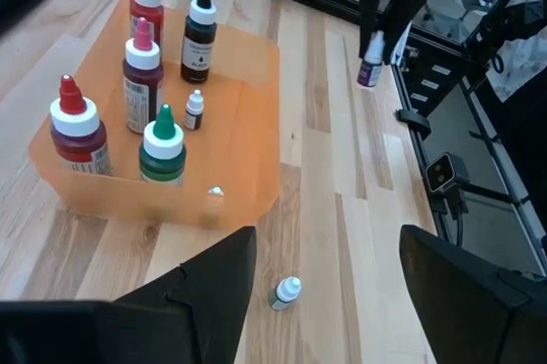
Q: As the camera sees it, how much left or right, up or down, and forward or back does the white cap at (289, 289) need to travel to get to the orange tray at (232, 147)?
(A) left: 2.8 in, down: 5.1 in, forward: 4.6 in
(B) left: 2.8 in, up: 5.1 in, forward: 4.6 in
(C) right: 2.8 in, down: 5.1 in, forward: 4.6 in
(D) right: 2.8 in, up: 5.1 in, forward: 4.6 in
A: B
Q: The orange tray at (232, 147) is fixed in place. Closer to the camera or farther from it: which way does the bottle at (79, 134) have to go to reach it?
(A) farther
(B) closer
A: A
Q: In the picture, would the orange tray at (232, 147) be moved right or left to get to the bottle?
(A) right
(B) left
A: B
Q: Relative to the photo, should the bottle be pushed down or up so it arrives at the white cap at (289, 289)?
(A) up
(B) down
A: B
